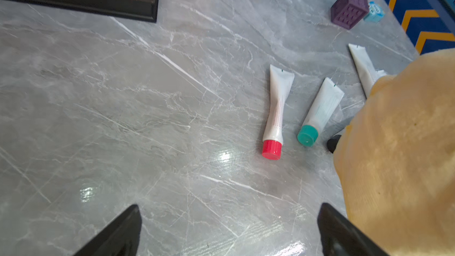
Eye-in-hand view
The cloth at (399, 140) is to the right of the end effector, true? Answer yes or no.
yes
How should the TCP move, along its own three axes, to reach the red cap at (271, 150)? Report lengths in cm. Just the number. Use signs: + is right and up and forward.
[5.5, -7.3, 14.2]
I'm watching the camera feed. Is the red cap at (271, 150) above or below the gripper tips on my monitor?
above
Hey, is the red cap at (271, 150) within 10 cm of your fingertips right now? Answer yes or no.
no
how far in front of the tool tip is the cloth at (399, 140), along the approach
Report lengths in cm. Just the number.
7.4
